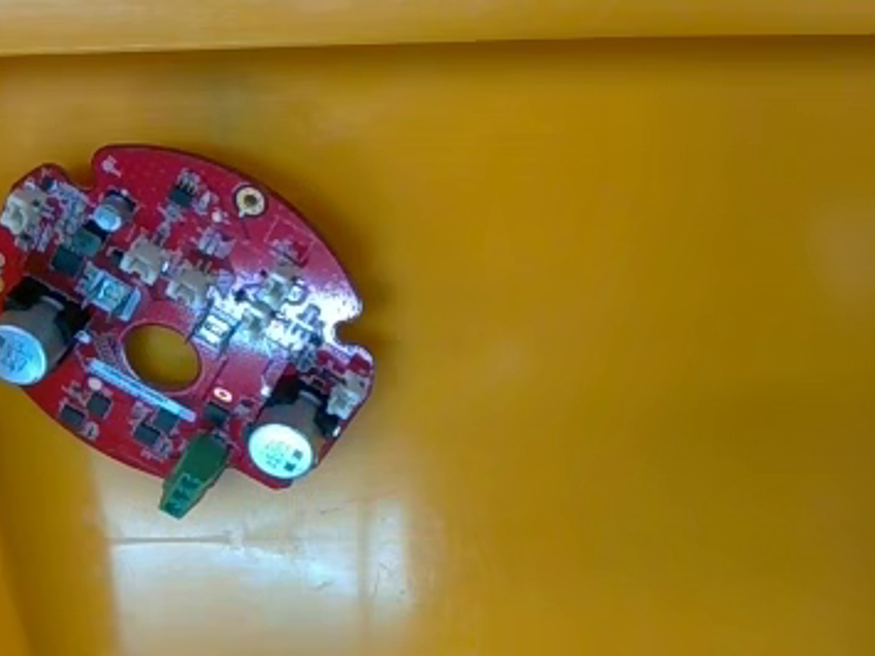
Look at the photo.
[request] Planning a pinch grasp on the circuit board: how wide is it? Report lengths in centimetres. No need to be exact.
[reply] 9cm
